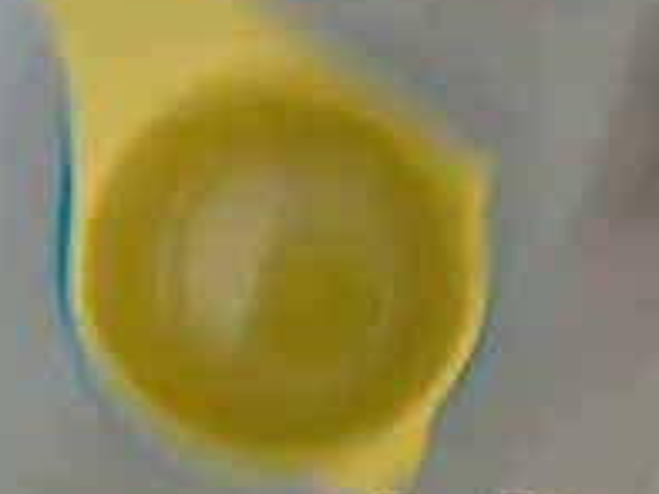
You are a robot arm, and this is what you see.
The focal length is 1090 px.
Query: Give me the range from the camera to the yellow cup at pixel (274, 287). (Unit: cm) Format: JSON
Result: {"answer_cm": 25.6}
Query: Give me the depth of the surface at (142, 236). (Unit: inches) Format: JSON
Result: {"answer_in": 9.3}
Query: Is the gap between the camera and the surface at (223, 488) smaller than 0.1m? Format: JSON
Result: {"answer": false}
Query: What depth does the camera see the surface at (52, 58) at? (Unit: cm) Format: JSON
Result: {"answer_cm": 26.8}
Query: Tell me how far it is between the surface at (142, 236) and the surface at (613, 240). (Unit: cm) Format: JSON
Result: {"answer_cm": 11.7}
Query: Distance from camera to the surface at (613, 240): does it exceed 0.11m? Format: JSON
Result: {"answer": true}
